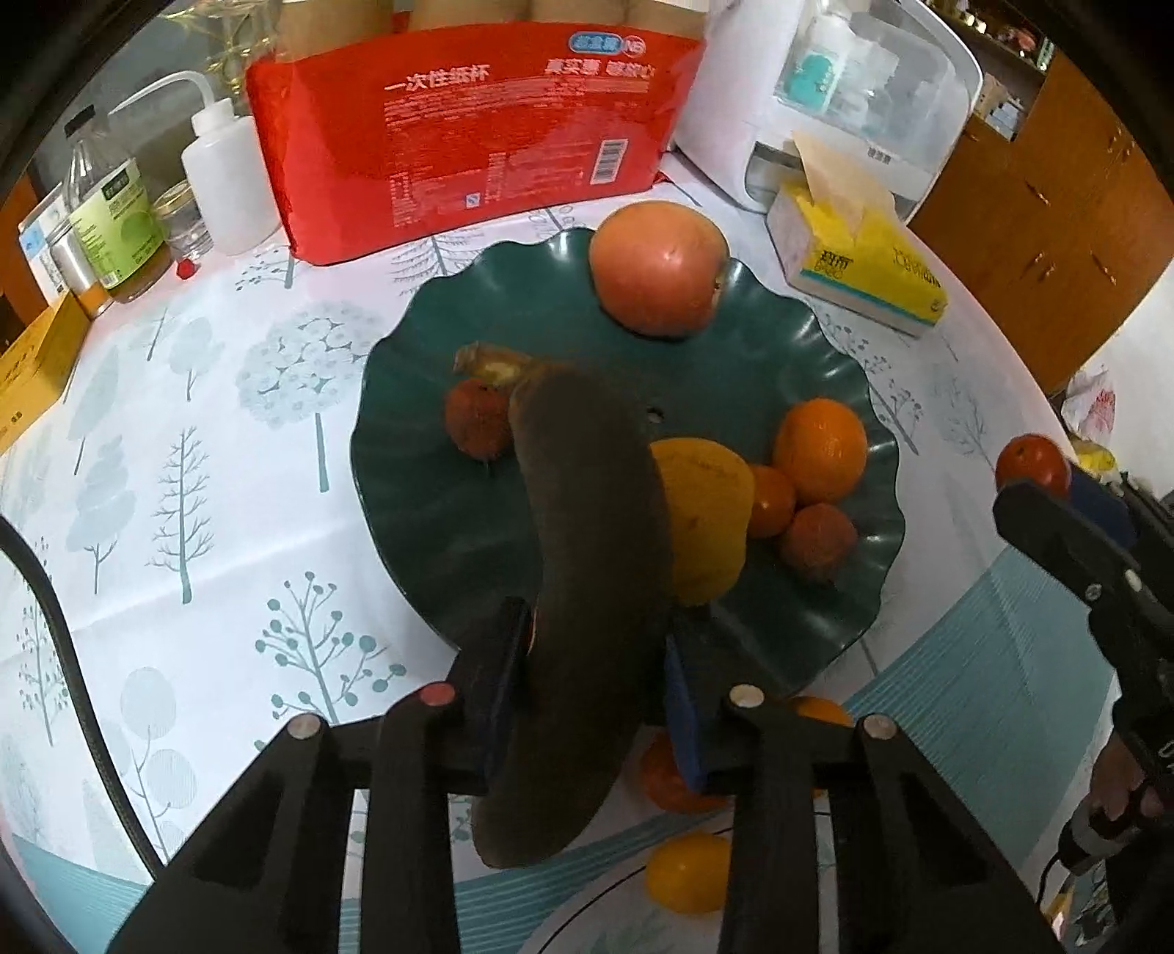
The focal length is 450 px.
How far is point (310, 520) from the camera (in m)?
0.162
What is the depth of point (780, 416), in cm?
21.0
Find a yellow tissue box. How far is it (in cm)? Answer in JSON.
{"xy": [874, 273], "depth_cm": 24.3}
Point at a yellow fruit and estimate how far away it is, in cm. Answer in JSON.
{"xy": [706, 481], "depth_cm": 13.3}
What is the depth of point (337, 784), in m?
0.061
